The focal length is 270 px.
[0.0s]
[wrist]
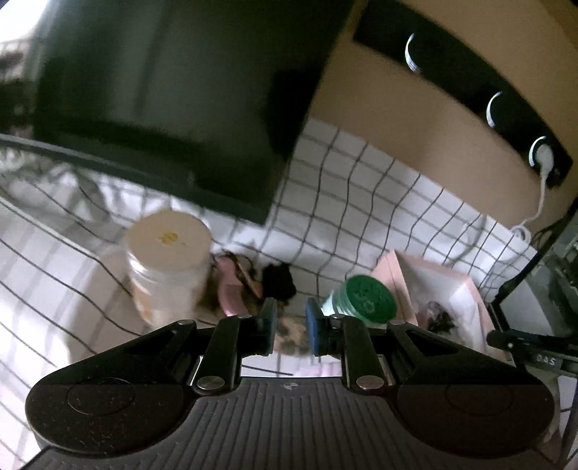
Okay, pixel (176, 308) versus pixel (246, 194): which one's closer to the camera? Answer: It looks like pixel (176, 308) is nearer.
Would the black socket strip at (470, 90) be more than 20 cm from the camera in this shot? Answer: Yes.
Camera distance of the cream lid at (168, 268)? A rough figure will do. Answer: The cream lid at (168, 268) sits about 19 cm away.
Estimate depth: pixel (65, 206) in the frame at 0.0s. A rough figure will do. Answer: I'd say 26 cm.
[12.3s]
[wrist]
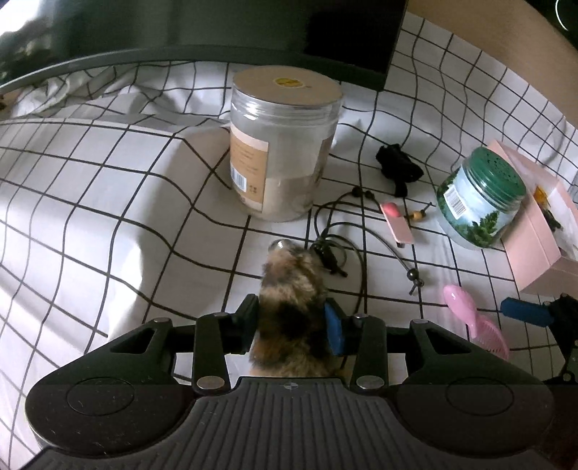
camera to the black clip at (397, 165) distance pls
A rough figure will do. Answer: Somewhere near 25 cm.
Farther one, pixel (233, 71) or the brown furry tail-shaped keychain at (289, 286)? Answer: Pixel (233, 71) lies farther out.
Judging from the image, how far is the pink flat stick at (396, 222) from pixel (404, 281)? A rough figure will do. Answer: roughly 5 cm
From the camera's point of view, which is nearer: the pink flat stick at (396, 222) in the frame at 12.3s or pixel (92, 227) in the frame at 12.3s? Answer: Pixel (92, 227) in the frame at 12.3s.
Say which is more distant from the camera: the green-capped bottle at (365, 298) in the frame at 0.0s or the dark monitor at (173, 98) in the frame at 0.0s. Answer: The more distant is the green-capped bottle.
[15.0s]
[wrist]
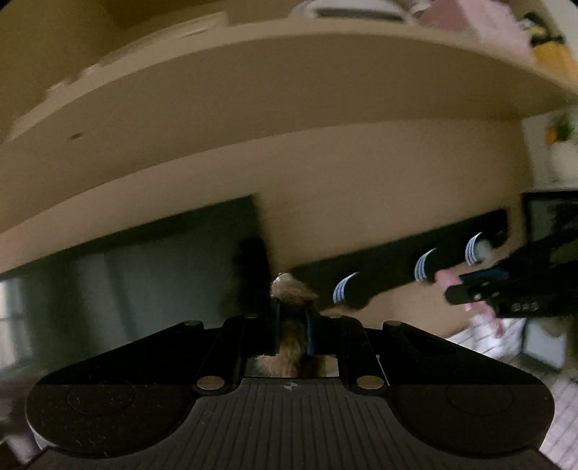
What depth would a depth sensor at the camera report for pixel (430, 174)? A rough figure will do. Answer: Depth: 38 cm.
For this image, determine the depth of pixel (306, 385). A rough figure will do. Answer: 6 cm or so.
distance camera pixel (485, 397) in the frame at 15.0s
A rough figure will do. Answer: Maybe 5 cm.
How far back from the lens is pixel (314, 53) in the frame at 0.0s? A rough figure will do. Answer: 18 cm, roughly.
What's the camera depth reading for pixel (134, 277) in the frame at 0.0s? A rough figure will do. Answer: About 20 cm.
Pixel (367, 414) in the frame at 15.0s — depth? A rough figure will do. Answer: 5 cm, roughly.
